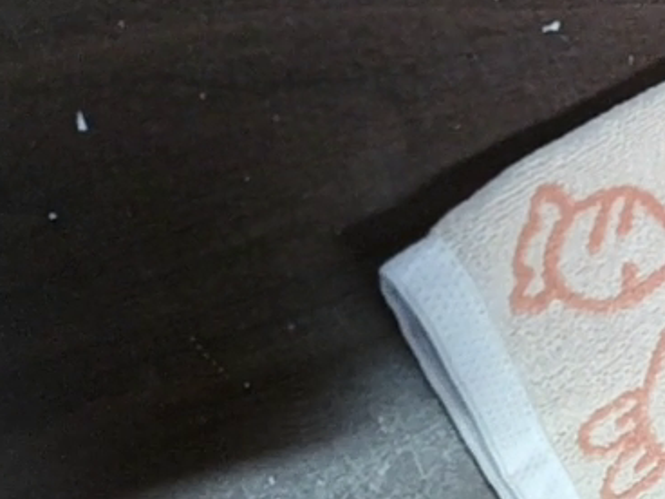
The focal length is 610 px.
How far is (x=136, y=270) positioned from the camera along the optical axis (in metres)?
0.134

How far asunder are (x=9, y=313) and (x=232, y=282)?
0.176 ft

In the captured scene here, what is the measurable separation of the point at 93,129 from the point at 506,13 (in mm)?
107

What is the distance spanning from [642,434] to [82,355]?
5.91 inches

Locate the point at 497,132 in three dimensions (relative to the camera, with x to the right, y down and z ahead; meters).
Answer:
(0.041, -0.030, 0.148)

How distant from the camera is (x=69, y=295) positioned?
131 mm

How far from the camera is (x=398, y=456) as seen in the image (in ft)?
0.482

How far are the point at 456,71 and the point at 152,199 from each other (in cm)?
7.9

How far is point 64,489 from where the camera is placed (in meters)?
0.132

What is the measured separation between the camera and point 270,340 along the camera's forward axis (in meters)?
0.140

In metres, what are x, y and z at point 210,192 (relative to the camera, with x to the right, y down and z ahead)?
(-0.028, -0.013, 0.136)

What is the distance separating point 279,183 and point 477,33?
0.063m

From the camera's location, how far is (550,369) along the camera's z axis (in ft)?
0.475

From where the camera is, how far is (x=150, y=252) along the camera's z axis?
0.134 m

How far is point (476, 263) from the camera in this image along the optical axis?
5.29 inches

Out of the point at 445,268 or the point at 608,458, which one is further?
the point at 608,458

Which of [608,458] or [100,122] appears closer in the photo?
[100,122]

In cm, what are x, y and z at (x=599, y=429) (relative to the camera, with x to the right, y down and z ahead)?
(7.1, 5.0, 15.0)

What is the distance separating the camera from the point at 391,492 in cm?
14.7

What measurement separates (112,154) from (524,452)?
12.3cm
